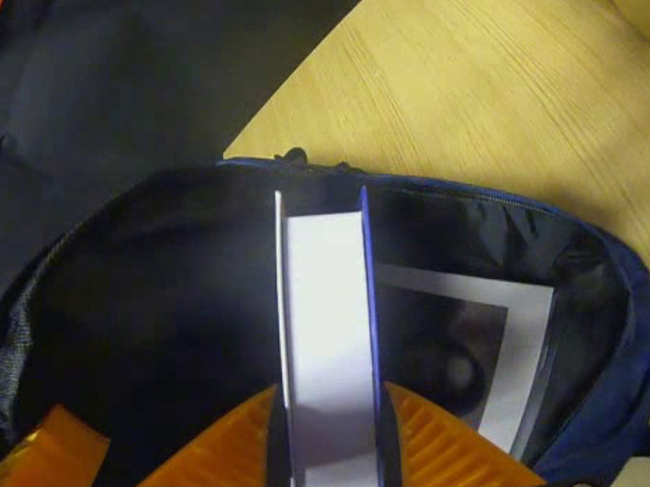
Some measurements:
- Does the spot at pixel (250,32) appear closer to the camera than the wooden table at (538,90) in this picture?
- No.
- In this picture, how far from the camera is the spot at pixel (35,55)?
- Around 37.6 centimetres.
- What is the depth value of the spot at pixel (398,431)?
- Around 11.8 centimetres.
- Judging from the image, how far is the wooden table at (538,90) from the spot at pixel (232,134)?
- Around 46.5 centimetres.
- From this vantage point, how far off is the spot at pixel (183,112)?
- Around 56.7 centimetres.
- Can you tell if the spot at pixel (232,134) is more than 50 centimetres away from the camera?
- Yes.
